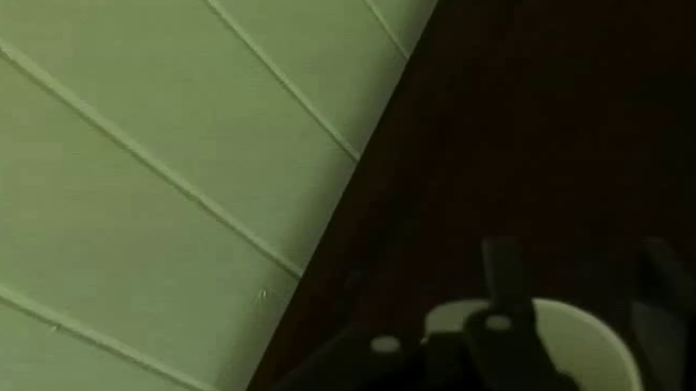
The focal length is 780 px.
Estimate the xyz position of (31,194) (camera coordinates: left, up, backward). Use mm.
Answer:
(138, 0, -364)

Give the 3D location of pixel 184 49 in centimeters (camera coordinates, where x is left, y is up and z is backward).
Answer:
(8.2, 7.5, -41.1)

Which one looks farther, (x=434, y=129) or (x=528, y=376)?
(x=434, y=129)

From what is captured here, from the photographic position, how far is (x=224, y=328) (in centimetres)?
45.9

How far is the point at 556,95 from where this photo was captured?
43.1 centimetres

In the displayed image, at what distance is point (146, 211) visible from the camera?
410 mm

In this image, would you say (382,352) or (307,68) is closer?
(382,352)

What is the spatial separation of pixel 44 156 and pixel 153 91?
0.206ft

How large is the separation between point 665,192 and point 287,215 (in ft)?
0.74

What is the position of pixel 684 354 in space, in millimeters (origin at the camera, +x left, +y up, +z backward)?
(-60, -28, -133)

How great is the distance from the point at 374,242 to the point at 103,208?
14.8 cm

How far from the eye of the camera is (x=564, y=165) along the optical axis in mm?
408

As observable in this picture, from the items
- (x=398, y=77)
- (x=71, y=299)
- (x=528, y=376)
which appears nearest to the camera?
(x=528, y=376)

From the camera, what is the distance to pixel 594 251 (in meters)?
0.38

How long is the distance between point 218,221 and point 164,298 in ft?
0.17

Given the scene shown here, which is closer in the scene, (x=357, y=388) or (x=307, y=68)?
(x=357, y=388)

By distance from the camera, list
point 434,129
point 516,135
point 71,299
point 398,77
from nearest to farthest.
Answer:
1. point 71,299
2. point 516,135
3. point 434,129
4. point 398,77

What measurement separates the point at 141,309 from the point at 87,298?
0.103 ft

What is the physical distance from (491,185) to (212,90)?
0.16 m

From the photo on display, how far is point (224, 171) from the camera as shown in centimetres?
44.3

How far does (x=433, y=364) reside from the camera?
12.3cm

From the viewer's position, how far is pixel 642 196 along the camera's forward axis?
37.3cm

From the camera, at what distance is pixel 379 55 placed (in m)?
0.52
